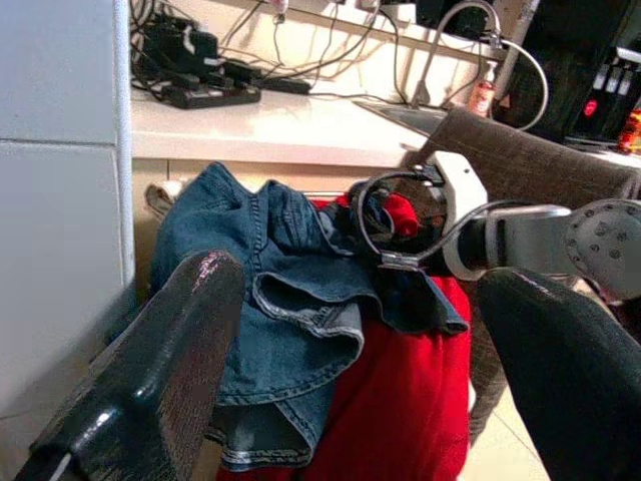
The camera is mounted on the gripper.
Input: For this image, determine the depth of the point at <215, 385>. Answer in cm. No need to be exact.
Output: Around 8 centimeters
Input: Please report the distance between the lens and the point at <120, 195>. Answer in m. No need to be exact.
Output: Around 0.33 meters
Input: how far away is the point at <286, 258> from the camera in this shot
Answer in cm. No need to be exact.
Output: Around 38 centimeters
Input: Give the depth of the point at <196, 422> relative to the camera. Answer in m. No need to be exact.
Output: Around 0.07 meters
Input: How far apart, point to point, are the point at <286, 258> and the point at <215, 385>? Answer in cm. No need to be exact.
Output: Around 30 centimeters
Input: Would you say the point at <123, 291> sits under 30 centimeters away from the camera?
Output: No
